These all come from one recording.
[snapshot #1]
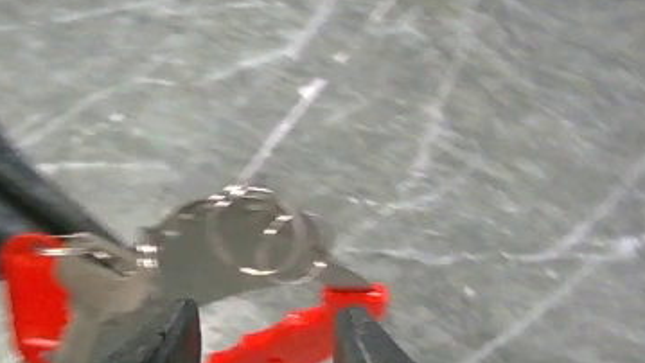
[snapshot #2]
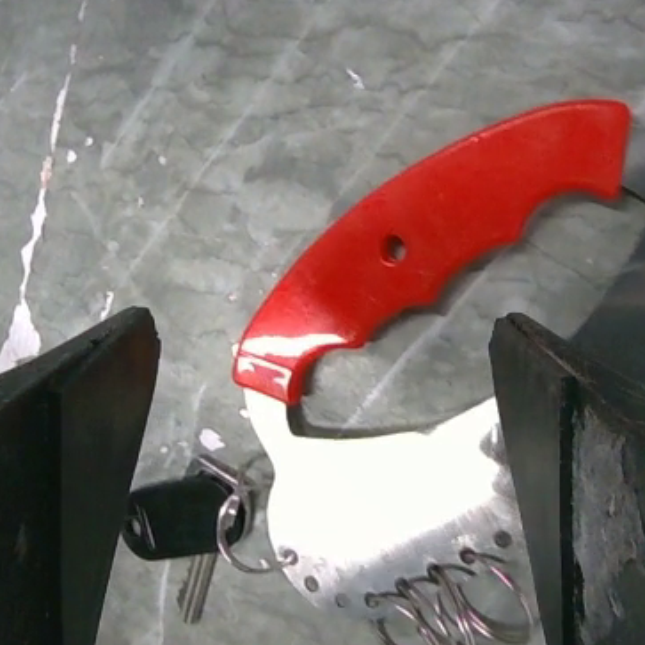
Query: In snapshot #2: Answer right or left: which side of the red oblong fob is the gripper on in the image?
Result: left
